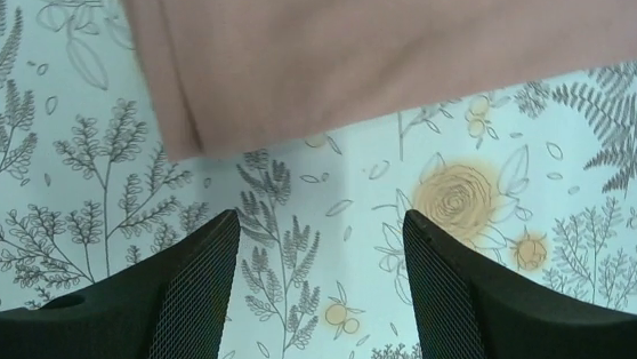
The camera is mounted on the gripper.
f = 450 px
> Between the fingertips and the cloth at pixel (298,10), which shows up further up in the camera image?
The cloth at pixel (298,10).
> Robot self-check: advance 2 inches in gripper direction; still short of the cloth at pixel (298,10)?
Yes.
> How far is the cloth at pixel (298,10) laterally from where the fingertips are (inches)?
0.3 left
